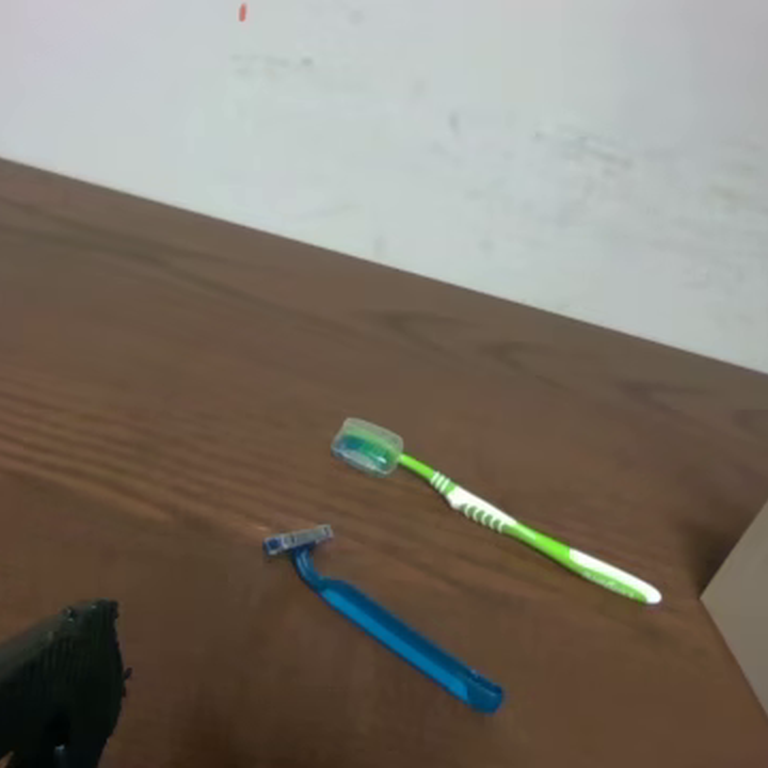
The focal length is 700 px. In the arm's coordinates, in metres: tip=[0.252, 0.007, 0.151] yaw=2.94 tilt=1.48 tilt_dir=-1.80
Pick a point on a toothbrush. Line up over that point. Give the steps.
Toothbrush: pixel (370, 446)
Where the gripper would land: below the image
Error right in the image ≈ 0.007 m
Error up in the image ≈ 0.239 m
Image right, in the arm's axes = (cos(yaw), sin(yaw)) = (cos(2.94), sin(2.94)) = (-0.980, 0.200)
Image up, in the arm's axes = (-sin(yaw), cos(yaw)) = (-0.200, -0.980)
Move = error right × image right + error up × image up = 0.007 × (-0.980, 0.200) + 0.239 × (-0.200, -0.980) = (-0.055, -0.233) m
New position = tip + move = (0.252, 0.007) + (-0.055, -0.233) = (0.197, -0.226) m
Length of the move = √((-0.055)² + (-0.233)²) = 0.239 m
Lined up to begin with (within 0.02 m)? 0.239 ≥ 0.02, so no
